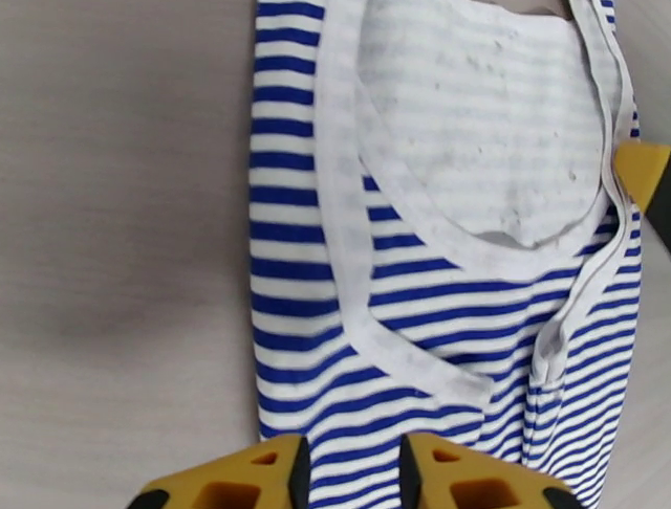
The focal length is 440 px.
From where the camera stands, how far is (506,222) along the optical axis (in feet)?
0.545

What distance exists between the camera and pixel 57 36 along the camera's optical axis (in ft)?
0.313

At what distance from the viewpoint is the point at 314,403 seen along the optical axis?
0.440ft

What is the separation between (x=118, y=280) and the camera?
11.1cm

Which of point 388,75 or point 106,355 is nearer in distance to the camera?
point 106,355

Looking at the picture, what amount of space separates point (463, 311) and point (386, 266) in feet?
0.128

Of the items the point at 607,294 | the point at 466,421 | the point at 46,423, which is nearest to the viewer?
the point at 46,423

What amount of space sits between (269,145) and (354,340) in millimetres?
66

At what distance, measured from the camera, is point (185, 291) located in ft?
0.390

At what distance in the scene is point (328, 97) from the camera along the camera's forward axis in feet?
0.410

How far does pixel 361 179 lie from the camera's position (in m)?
0.133

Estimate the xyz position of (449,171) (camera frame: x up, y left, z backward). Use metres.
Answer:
(0.030, -0.041, -0.152)

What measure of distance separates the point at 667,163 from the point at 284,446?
0.642 feet

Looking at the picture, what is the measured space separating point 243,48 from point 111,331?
0.299ft

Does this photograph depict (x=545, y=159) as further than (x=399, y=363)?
Yes

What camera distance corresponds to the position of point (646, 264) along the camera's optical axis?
9.21 inches

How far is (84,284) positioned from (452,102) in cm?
13.5

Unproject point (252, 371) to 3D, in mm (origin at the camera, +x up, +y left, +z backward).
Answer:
(-35, 25, -129)

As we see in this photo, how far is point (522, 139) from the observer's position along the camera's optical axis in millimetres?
167

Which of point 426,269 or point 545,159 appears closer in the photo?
point 426,269

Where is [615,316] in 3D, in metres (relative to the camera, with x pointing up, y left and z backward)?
(-0.036, -0.160, -0.211)

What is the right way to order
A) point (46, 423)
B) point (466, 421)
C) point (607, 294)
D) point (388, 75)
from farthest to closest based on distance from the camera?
point (607, 294)
point (466, 421)
point (388, 75)
point (46, 423)

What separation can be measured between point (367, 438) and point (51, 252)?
0.392ft
